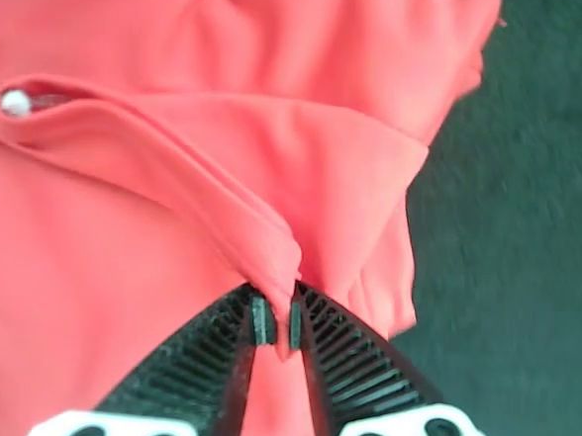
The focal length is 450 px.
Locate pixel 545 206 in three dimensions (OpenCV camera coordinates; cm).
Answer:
(10.7, -0.5, 18.9)

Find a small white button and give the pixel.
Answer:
(13, 103)

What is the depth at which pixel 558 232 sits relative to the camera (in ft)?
0.63

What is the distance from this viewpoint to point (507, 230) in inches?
7.55

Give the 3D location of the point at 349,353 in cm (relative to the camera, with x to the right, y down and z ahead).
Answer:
(1.3, 3.0, 9.8)

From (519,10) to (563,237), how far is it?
9.5 centimetres

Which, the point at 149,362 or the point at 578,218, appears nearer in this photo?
the point at 149,362

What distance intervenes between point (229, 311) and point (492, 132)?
0.432 ft

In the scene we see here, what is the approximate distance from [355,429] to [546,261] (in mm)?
158

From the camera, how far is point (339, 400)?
8.4 cm

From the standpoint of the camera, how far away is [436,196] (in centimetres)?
18.8

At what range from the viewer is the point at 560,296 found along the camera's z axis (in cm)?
19.9

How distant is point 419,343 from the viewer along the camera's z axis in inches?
8.06

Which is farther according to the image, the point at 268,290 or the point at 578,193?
the point at 578,193

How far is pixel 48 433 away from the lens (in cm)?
7.3

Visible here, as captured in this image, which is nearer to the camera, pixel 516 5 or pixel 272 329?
pixel 272 329

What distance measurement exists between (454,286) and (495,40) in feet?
0.34

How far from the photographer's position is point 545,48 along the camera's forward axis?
0.18 m
